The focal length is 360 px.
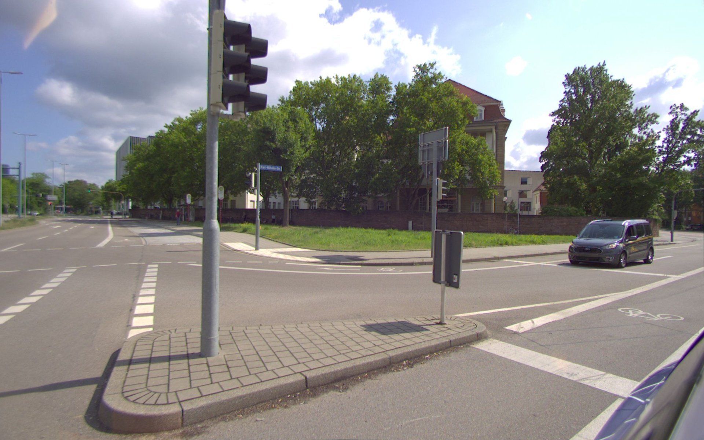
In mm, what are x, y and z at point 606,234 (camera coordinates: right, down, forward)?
(10885, 751, 15280)

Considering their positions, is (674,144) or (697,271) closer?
(697,271)

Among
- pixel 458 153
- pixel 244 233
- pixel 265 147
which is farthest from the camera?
pixel 458 153

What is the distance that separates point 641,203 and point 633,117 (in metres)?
10.8

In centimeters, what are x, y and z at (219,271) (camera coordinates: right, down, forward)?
(-335, 142, 957)

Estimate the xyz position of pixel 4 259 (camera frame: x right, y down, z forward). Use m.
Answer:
(-10.53, 1.30, 11.18)

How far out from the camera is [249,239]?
1893 cm

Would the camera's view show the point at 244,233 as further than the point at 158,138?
No

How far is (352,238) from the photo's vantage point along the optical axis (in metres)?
20.2

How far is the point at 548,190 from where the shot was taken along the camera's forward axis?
7705cm

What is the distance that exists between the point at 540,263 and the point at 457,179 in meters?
31.6

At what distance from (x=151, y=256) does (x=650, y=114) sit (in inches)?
2282

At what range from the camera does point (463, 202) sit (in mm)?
54457

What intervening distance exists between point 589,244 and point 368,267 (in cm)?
865

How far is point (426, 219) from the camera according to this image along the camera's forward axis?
1711 inches

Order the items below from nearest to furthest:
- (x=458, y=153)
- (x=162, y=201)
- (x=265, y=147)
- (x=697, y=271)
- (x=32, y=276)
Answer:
(x=32, y=276) → (x=697, y=271) → (x=265, y=147) → (x=458, y=153) → (x=162, y=201)

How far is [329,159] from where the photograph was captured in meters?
45.8

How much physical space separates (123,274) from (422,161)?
11857mm

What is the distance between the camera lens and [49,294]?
6584 millimetres

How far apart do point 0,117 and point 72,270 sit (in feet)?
98.5

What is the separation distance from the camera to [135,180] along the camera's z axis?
6512 cm

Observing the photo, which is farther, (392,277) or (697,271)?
(697,271)

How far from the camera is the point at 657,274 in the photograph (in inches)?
449
